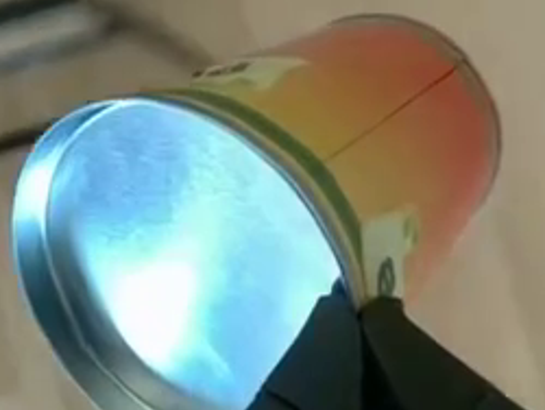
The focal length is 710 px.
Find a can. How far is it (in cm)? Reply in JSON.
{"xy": [371, 118], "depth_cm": 12.7}
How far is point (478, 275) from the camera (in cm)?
36.5
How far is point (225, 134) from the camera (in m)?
0.12
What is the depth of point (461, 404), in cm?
6.9
